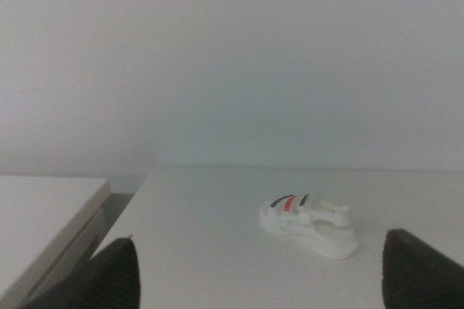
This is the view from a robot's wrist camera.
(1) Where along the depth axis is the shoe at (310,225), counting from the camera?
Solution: 47.4 centimeters
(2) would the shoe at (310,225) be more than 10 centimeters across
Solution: nope
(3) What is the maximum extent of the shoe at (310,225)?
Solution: 11.8 centimeters
